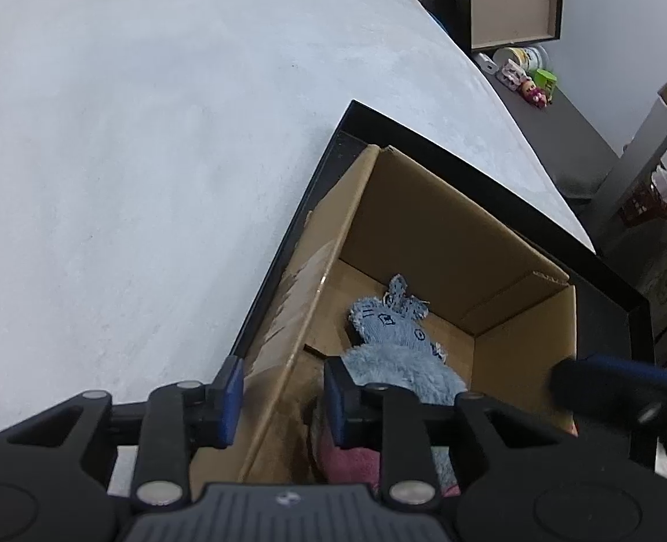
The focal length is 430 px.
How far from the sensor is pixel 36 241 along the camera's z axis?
0.218 m

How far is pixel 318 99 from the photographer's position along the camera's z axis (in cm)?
38.9

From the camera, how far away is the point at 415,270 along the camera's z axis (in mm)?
276

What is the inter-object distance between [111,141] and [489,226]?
0.856 ft

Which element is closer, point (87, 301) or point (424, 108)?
point (87, 301)

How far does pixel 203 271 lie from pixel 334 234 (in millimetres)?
111

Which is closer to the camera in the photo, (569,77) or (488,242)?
(488,242)

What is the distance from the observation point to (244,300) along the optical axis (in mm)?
257

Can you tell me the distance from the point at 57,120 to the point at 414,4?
610 millimetres

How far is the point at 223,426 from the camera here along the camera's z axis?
0.320ft

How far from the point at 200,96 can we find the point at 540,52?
790 millimetres

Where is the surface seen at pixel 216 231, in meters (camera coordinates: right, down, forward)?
(-0.076, -0.025, 0.273)

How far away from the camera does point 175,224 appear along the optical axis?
264 millimetres

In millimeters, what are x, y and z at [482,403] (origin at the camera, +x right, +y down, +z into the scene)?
(35, 31, 93)

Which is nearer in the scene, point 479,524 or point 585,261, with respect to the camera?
point 479,524

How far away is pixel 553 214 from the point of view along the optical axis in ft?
1.486

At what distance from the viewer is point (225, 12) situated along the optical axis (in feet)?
1.366
